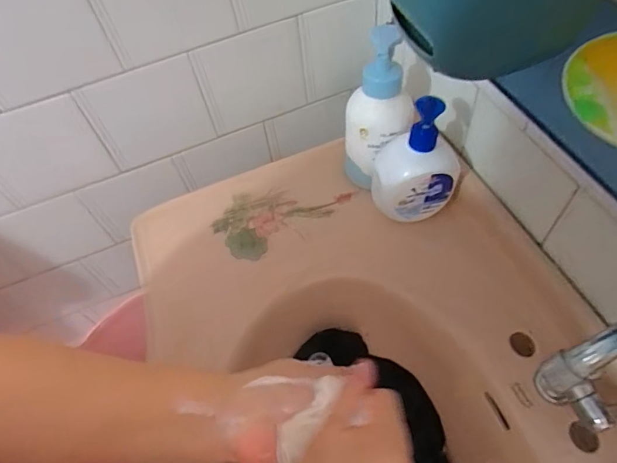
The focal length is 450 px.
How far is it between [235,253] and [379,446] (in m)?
0.314

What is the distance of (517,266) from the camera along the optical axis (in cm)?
49.4

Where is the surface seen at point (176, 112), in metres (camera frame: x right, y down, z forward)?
(-0.188, -0.169, 0.634)

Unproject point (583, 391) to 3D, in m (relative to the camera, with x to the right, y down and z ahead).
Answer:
(0.248, 0.144, 0.403)

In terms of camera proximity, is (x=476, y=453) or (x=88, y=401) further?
(x=476, y=453)

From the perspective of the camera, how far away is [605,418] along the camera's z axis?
0.388 m

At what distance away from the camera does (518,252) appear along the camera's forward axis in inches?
19.61

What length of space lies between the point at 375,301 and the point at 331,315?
2.22 inches

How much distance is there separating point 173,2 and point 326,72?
0.245 metres

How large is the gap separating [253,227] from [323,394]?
289 millimetres

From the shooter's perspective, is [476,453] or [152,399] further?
[476,453]

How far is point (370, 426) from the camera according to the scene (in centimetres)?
31.9

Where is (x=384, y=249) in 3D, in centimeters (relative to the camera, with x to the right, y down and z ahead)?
(9.3, 2.2, 55.2)

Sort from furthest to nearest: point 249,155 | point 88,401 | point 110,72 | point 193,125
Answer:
1. point 249,155
2. point 193,125
3. point 110,72
4. point 88,401

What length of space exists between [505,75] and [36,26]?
476 millimetres

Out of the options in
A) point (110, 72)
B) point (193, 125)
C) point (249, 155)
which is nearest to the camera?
point (110, 72)

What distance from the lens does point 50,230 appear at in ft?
2.277

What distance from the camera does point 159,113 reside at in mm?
625

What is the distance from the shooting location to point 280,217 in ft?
1.931

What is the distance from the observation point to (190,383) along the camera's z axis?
31.4 cm

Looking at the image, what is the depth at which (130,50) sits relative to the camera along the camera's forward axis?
0.543 meters

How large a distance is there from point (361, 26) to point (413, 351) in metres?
0.448

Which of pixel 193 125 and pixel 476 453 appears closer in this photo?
pixel 476 453
